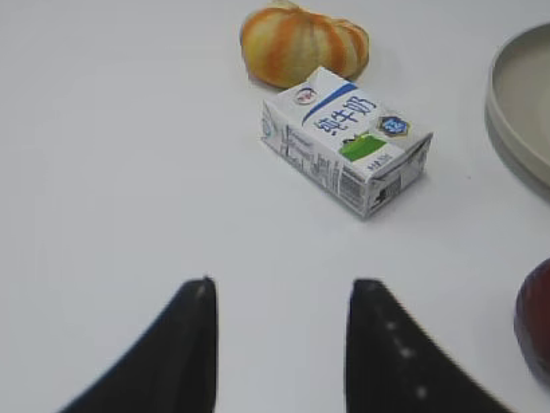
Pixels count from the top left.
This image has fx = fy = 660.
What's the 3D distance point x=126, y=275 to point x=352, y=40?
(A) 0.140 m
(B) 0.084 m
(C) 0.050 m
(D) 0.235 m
(D)
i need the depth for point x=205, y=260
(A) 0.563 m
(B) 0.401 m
(B)
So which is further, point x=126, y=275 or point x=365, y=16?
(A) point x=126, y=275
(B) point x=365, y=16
(B)
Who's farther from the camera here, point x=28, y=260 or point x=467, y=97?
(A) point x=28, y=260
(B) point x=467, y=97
(B)
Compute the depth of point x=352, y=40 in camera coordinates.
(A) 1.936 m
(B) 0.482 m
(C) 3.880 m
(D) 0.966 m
(B)
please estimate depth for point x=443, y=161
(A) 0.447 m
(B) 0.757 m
(A)
